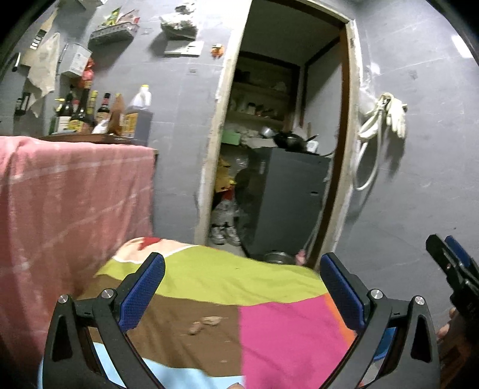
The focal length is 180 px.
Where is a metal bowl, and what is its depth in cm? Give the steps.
Location: (273, 257)
Edges: (263, 255), (295, 259)
Size in pixels = sqrt((295 - 263)^2 + (259 - 255)^2) = 32 px
True size: about 21.9 cm
Distance from the camera = focal length * true size / size in pixels = 180 * 21.9 / 32 = 123.2 cm
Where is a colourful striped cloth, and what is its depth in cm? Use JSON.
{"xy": [281, 334], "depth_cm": 22.1}
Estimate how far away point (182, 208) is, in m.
0.769
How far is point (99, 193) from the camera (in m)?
0.300
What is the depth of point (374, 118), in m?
0.642
